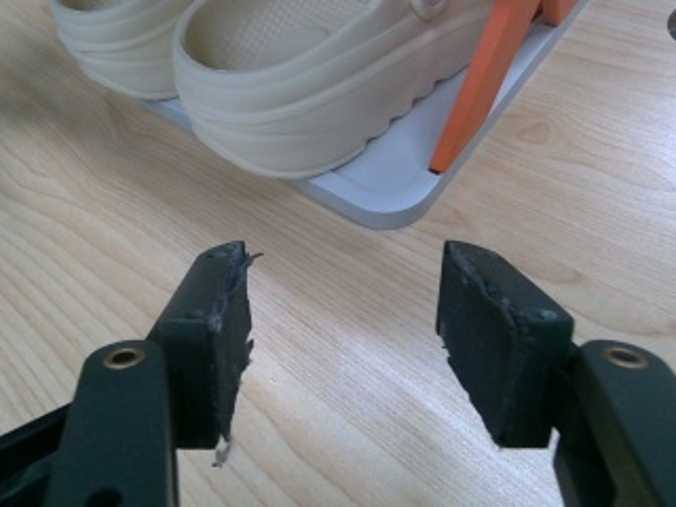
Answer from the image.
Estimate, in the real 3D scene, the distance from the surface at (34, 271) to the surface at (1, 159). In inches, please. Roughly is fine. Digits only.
4
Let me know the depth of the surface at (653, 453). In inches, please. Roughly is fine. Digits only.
2
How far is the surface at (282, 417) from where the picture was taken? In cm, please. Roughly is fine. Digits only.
16
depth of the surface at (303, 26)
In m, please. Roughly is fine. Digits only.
0.21
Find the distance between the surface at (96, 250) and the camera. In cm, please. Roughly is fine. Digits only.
21
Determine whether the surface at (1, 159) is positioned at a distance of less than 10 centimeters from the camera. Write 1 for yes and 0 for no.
0
